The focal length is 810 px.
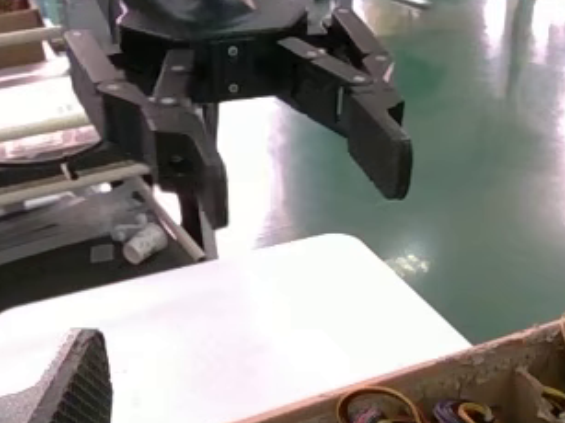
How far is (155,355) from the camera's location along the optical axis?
1.01m

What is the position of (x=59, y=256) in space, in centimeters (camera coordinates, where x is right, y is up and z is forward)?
(-52.5, -11.0, 192.0)

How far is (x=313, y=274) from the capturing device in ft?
3.79

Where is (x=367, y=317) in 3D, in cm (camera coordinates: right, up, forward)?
(11.3, -14.1, 105.6)

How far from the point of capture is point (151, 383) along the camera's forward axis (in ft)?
3.14

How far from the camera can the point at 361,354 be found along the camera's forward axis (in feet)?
3.23

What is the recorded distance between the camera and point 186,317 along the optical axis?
3.554ft

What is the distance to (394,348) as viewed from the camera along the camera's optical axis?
3.259ft

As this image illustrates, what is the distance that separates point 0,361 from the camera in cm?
102.8

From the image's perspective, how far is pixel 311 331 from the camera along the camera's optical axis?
1.03m

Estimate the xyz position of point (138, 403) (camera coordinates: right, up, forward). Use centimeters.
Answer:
(-16.7, -22.5, 92.6)

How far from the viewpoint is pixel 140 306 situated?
1110 millimetres
